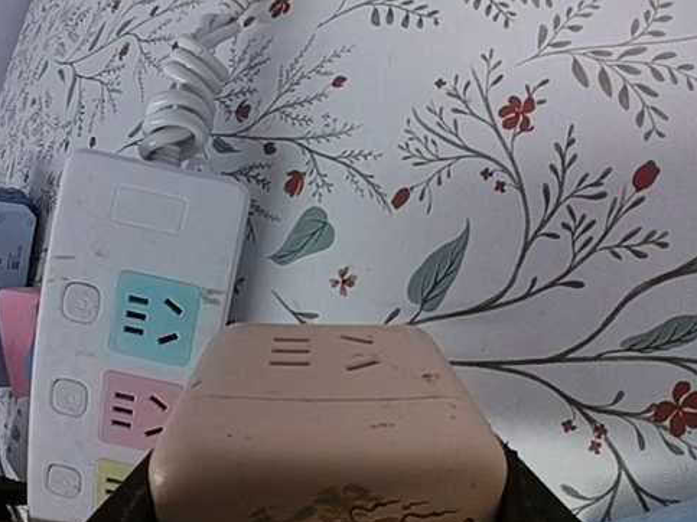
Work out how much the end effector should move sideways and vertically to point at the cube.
left by 0.1 cm, up by 2.9 cm
